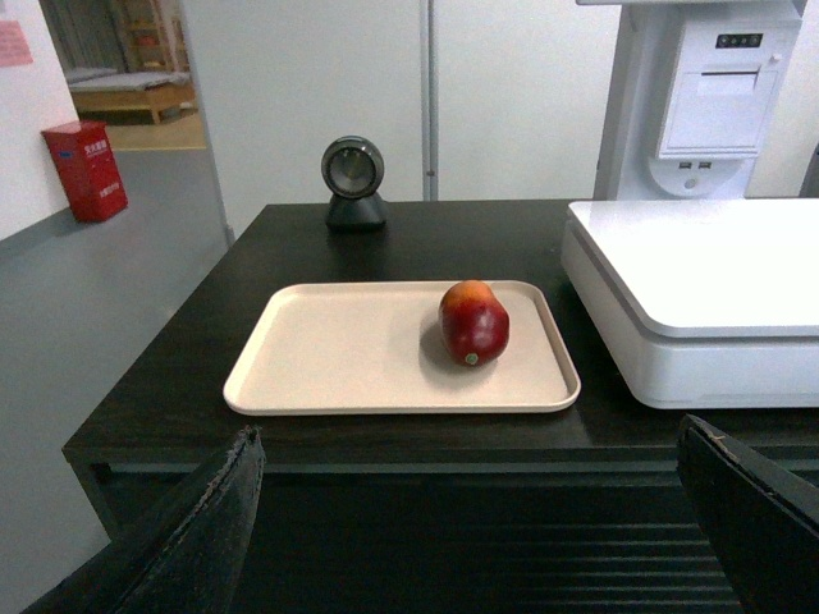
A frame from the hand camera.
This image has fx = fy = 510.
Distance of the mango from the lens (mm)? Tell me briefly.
Depth: 446 millimetres.
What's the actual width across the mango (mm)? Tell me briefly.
Roughly 61 millimetres.
